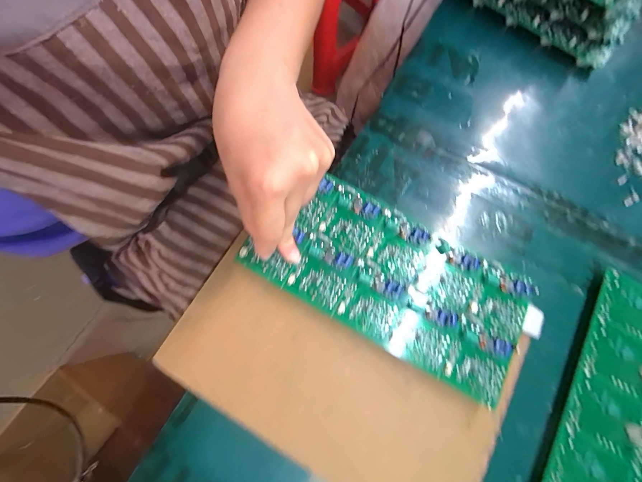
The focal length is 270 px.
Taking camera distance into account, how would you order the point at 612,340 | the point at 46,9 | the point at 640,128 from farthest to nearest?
the point at 640,128 → the point at 612,340 → the point at 46,9

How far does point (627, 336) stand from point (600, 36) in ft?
1.111

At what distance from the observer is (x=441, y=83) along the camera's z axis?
30.0 centimetres

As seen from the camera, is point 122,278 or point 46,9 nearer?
point 46,9

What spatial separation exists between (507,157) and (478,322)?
181mm

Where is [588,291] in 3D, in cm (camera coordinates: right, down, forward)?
(23.7, 4.5, 23.9)

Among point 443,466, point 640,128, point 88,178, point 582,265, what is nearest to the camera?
point 88,178

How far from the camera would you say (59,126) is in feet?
0.540

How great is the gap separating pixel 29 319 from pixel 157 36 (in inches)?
42.82

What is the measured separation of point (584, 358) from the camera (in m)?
0.216

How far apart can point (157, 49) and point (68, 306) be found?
3.623ft

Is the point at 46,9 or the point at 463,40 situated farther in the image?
the point at 463,40

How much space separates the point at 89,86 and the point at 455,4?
401mm

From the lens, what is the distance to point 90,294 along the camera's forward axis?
0.956 m

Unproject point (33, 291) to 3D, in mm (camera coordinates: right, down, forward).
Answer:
(-917, 160, 865)

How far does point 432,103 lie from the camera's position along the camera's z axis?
293 millimetres

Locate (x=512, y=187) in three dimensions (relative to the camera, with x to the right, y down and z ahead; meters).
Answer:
(0.190, -0.053, 0.267)

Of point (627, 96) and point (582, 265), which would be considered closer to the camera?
point (582, 265)

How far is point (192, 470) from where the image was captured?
0.647 feet

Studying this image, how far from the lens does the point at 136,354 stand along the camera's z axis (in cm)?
83.0

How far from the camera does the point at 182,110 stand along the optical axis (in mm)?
206

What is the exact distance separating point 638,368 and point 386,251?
0.218m

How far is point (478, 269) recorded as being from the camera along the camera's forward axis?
22.7 centimetres
